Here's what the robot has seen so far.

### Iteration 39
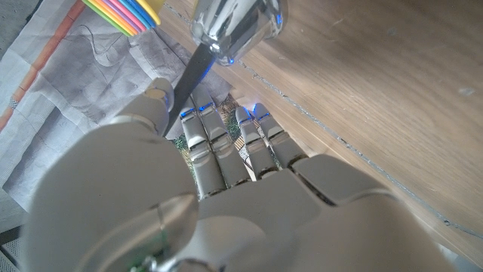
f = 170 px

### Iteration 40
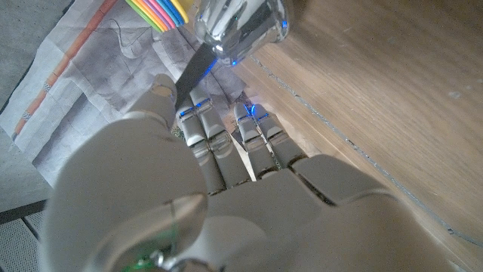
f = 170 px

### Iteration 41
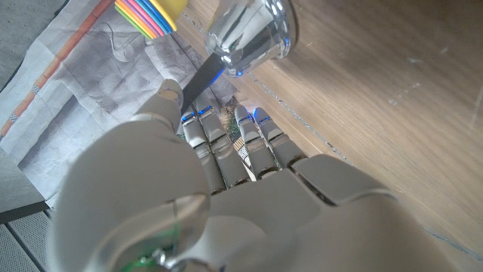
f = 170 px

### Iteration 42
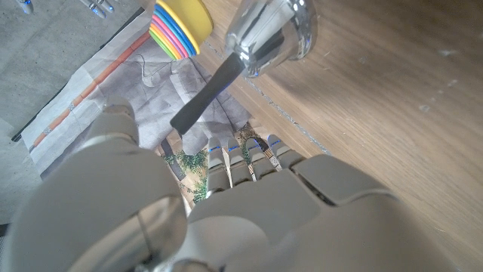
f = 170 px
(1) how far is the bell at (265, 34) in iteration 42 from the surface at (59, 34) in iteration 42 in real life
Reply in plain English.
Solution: Close to 104.5 centimeters.
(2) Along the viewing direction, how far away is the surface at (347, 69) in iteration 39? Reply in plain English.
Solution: Somewhere near 12.7 centimeters.
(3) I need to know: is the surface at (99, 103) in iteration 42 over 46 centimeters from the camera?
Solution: Yes.
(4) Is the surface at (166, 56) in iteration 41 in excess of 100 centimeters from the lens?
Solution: No.
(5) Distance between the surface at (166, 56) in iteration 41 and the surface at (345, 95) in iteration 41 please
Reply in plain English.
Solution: That's roughly 65.3 centimeters.
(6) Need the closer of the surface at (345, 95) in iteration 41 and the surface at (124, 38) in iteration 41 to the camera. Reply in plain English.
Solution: Pretty sure it's the surface at (345, 95) in iteration 41.
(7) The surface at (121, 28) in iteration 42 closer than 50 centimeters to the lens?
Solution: No.
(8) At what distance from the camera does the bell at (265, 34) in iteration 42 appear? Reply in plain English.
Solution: Maybe 11.1 centimeters.
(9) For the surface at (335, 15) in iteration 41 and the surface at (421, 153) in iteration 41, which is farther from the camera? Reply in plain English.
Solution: the surface at (421, 153) in iteration 41
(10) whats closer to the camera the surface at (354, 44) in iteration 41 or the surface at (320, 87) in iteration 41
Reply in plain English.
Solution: the surface at (354, 44) in iteration 41
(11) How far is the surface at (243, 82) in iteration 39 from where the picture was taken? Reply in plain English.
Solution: 40.6 centimeters, roughly.
